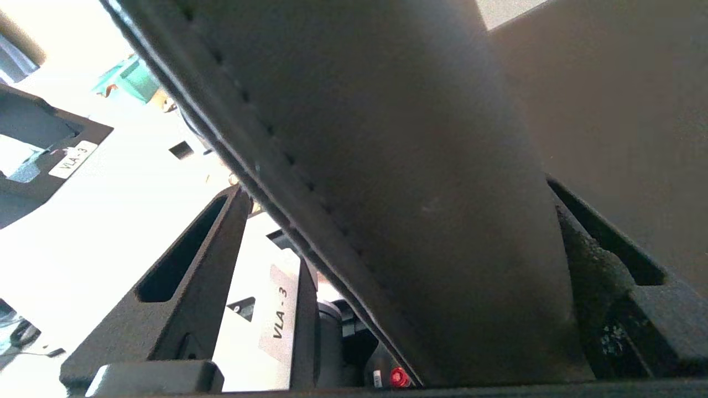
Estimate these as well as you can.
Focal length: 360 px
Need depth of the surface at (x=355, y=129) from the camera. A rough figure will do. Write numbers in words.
Seven centimetres
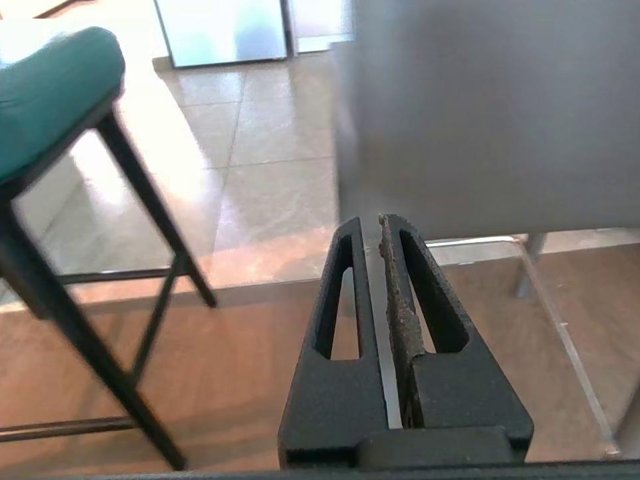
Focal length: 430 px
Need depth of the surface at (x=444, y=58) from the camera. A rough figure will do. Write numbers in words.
Twenty-four centimetres
